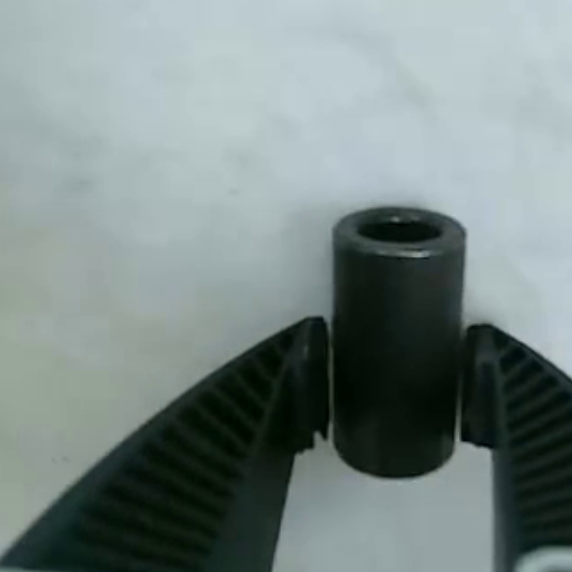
width (the sleeve) (inches): 0.8
true length of the sleeve (inches): 1.7
camera depth of the sleeve (inches): 4.7
